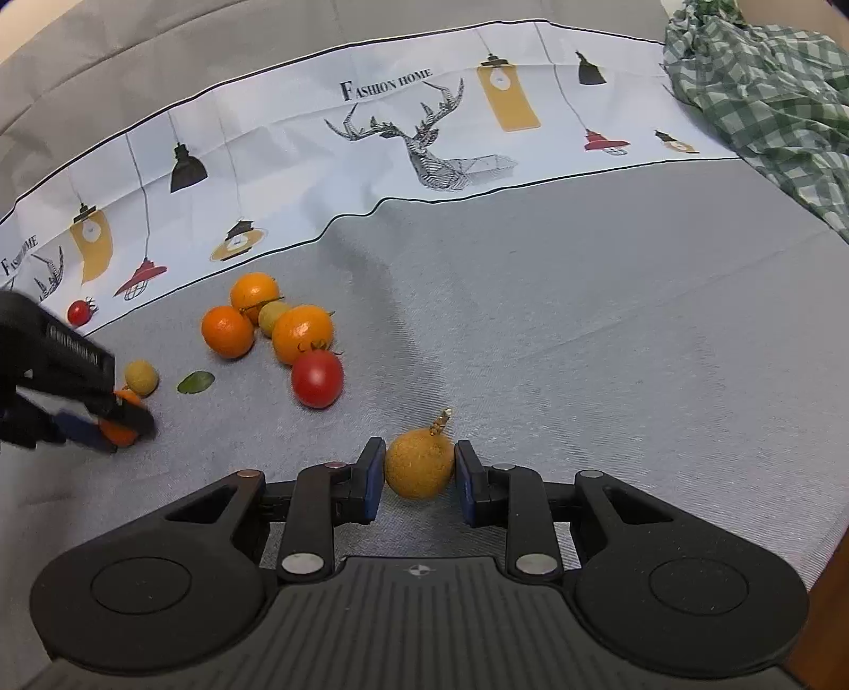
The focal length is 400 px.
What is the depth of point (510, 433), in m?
0.185
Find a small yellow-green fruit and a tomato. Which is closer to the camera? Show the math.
Small yellow-green fruit: pixel (139, 374), depth ~ 23.8 cm
Tomato: pixel (317, 372), depth ~ 21.0 cm
Compare the depths: 21.0 < 23.8
Closer to the camera: tomato
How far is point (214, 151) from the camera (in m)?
0.416
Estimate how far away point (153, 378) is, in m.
0.246
